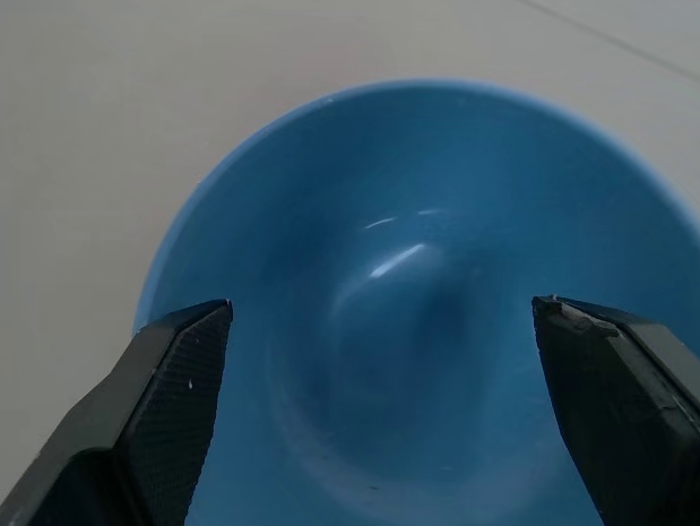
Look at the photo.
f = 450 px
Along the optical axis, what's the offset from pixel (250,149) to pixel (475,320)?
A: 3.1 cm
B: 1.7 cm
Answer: A
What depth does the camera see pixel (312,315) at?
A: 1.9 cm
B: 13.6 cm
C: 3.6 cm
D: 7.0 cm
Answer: B
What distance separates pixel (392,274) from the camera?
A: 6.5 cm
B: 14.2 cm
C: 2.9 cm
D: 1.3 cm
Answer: B
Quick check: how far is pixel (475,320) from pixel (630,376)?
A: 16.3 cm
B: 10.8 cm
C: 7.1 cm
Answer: C
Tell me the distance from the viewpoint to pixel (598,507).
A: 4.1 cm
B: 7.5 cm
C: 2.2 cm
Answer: B
